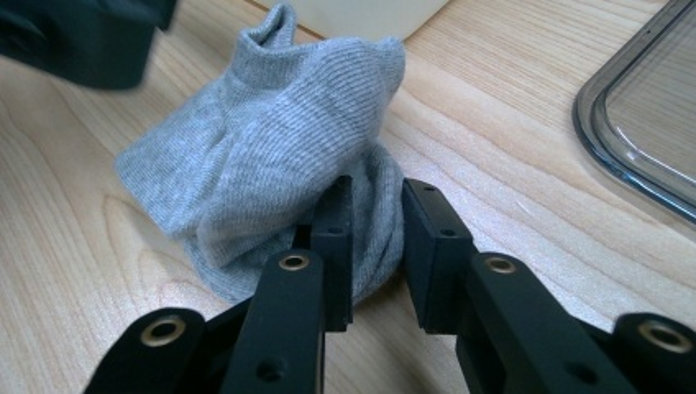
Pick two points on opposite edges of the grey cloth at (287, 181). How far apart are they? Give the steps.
Actual span ≈ 8.2 cm
Edges: (198, 272), (402, 65)
Apparent span = √((402 − 198)² + (272 − 65)²) = 291 px
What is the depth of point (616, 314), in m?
0.095
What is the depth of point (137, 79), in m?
0.079
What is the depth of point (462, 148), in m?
0.126
